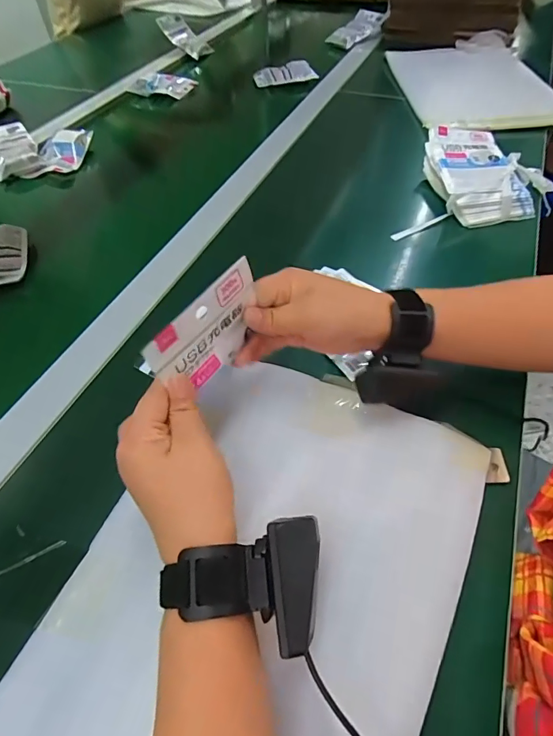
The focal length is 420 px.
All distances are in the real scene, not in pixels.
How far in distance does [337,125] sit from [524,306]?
32.15 inches

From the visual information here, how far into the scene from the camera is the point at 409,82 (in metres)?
1.002

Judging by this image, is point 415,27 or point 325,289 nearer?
point 325,289

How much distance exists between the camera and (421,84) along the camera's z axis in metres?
1.000

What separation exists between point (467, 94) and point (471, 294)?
92.4 cm

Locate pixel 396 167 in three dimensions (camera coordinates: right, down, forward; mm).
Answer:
(324, -544, 1130)

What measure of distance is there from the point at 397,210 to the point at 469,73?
0.375 meters

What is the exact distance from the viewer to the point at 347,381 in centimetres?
41.6

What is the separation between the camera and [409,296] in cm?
33.3

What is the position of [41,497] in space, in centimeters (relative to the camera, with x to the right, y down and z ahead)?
(-22.0, 12.2, 39.0)

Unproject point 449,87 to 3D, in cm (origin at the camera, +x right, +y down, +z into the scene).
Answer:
(41.2, -66.9, 99.5)

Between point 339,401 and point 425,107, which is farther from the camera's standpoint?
point 425,107

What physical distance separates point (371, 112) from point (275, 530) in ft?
3.231

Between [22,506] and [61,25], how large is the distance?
149.5 cm

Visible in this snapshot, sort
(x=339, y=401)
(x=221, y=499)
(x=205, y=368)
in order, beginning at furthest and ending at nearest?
1. (x=339, y=401)
2. (x=205, y=368)
3. (x=221, y=499)

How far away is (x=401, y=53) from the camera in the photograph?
94.4 centimetres

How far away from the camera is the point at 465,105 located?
1.018m

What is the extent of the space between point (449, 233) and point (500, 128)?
0.306 metres

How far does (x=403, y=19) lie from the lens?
993 millimetres

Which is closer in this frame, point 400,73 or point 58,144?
point 58,144

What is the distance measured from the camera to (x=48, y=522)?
38.4 centimetres

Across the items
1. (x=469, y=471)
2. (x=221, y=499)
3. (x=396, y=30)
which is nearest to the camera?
(x=221, y=499)

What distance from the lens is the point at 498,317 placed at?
0.355m
